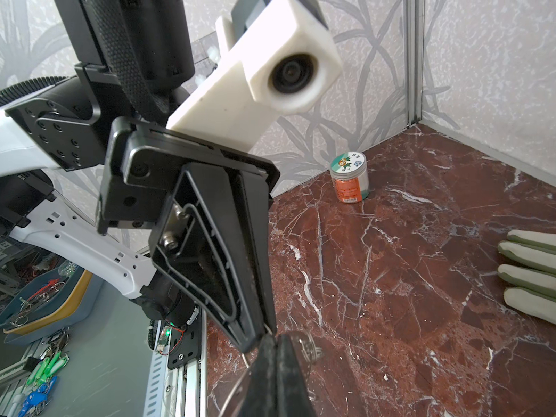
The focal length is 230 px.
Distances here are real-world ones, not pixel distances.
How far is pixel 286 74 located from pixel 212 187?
2.27 inches

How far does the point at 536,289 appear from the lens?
1.081ft

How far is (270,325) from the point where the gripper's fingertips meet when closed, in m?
0.007

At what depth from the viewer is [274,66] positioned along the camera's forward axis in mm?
96

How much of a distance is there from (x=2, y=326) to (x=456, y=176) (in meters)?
1.207

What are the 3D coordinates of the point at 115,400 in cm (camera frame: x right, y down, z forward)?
(-32.3, 35.9, 45.9)

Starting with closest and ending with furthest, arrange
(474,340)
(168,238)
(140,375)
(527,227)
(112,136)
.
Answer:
1. (112,136)
2. (168,238)
3. (474,340)
4. (527,227)
5. (140,375)

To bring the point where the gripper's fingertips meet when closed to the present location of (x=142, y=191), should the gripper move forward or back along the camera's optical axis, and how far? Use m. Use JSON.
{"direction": "forward", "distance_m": 0.027}

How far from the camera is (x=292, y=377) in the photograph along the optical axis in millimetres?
68

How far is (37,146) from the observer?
0.180 m

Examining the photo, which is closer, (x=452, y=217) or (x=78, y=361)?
(x=452, y=217)

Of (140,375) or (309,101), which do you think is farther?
(140,375)

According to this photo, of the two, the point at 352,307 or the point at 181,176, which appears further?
the point at 352,307

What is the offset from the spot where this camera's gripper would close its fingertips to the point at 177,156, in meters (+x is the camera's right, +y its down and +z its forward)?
(-0.044, -0.074, 0.014)

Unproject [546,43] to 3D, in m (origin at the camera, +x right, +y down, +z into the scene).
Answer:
(0.440, -0.254, 0.397)

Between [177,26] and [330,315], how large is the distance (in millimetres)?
427

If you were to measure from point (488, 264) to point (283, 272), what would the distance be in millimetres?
357

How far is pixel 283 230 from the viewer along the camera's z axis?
0.607 meters

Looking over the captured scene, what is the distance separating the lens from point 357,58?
0.628 metres

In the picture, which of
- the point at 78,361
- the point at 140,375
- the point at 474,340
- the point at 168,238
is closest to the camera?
the point at 168,238

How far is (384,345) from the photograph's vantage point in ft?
1.189

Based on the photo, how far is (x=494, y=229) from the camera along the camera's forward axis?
1.372 ft

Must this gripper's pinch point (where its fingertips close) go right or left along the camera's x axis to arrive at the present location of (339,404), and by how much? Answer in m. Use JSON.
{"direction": "right", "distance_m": 0.091}

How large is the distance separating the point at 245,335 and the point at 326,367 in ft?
1.121

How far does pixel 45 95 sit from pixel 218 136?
14.2 cm

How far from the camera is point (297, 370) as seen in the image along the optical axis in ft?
0.233

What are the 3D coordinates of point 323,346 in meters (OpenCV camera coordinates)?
(0.076, 0.216, 0.393)
